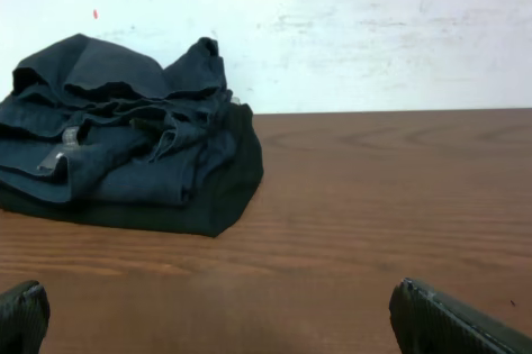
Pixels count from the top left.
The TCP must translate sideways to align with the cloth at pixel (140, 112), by 8 centimetres to the left.
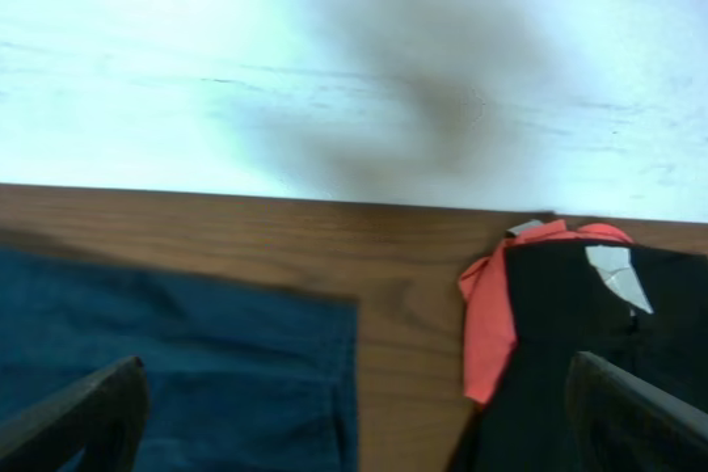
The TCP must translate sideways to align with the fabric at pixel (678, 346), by 26 centimetres to the right.
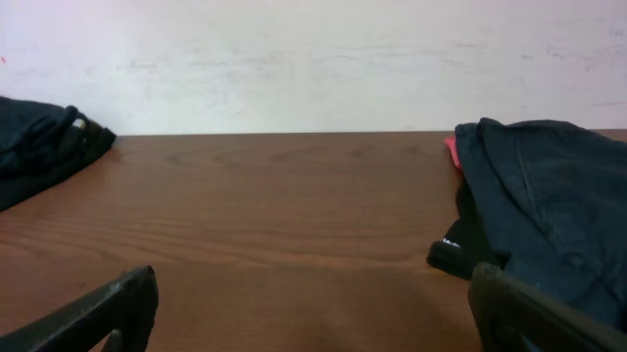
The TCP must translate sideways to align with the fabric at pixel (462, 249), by 15 centimetres to the right.
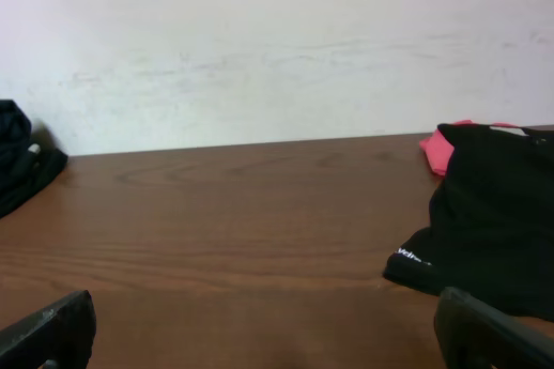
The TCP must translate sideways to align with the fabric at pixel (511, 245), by 23 centimetres to the right.
